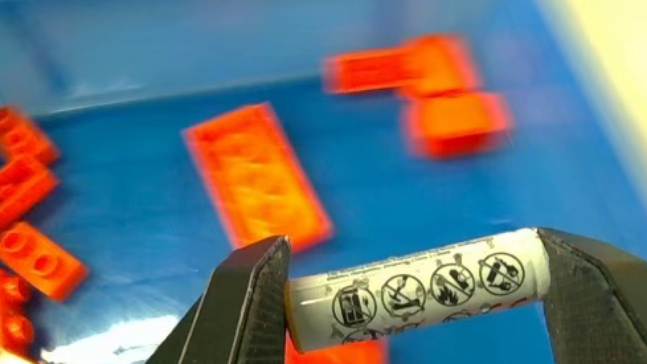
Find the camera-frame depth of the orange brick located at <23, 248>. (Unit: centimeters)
Looks like 18.2 cm.
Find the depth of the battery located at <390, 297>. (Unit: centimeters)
Looks like 9.4 cm.
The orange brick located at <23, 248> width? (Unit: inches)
Roughly 0.6 in.
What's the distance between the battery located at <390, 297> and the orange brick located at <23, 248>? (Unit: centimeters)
It's about 14.8 cm.
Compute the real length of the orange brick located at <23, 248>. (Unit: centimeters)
My estimate is 3.2 cm.
